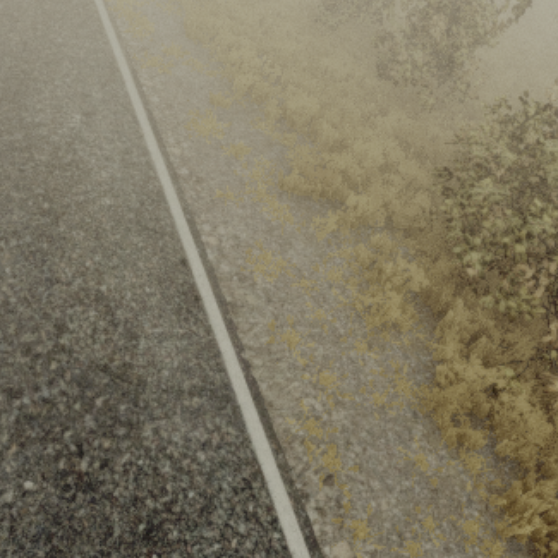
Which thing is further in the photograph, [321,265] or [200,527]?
[321,265]

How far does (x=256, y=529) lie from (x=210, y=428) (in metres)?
1.00

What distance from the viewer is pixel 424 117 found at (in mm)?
11788

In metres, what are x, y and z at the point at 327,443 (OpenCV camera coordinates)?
(0.51, 1.72, 6.13)

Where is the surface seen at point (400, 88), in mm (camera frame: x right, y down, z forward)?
(2611, -4130, 11445)

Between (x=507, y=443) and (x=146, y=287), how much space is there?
4.43 metres

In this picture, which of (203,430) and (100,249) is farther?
(100,249)

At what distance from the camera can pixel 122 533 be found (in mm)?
4770

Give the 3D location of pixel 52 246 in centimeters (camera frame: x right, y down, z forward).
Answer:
(-267, -41, 641)

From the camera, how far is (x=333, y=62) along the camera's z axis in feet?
38.4

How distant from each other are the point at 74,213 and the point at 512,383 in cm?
584

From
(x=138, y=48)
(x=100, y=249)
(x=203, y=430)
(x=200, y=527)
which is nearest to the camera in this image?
(x=200, y=527)

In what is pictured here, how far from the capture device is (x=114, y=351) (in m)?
5.81

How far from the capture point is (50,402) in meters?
5.24

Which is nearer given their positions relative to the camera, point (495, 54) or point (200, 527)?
point (200, 527)

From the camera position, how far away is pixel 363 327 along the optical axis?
740 centimetres

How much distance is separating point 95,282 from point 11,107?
11.5 feet

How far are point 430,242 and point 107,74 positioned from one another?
6227mm

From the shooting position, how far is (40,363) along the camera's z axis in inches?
215

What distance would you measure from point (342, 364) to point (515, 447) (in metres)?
2.14

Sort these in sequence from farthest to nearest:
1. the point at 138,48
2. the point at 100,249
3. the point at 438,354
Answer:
the point at 138,48, the point at 438,354, the point at 100,249

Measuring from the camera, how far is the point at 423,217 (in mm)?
8865

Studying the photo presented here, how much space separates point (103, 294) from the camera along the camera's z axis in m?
6.22
